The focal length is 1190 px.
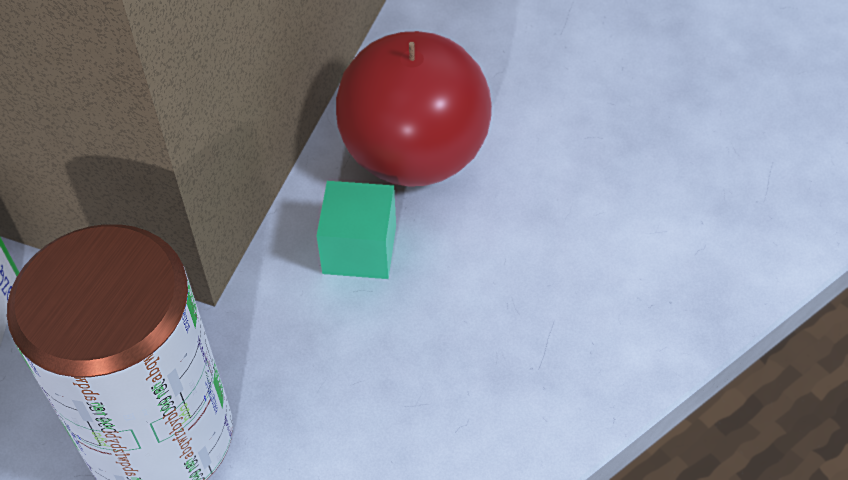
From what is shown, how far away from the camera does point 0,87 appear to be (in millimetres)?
484

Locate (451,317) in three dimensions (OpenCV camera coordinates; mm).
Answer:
(13, 37, 567)

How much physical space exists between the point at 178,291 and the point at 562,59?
30.7 centimetres

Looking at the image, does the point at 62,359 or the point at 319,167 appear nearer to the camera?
the point at 62,359

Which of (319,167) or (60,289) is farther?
(319,167)

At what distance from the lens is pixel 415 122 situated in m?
0.56

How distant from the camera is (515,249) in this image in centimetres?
58.9

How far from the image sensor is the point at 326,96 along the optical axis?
0.64 m

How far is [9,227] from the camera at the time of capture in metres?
0.59

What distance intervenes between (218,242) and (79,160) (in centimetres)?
7.7

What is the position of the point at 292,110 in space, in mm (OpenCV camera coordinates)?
(-66, -65, 596)

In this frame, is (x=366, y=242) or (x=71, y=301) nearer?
(x=71, y=301)

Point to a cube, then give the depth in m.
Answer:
[357, 229], 0.557 m

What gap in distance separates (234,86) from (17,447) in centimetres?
18.9

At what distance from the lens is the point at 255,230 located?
1.953ft

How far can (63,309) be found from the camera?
42.9 centimetres

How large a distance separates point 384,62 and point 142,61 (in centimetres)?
15.8

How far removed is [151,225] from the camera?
0.53m
